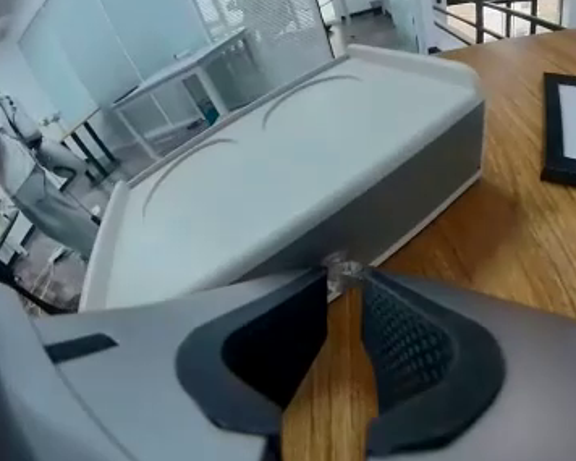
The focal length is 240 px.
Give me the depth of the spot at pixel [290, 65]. ~2.025 meters.
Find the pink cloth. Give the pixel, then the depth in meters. I'd need a view that shows the pink cloth, and this one doesn't.
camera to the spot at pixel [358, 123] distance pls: ~0.120 meters.
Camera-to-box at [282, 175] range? ~0.125 meters.
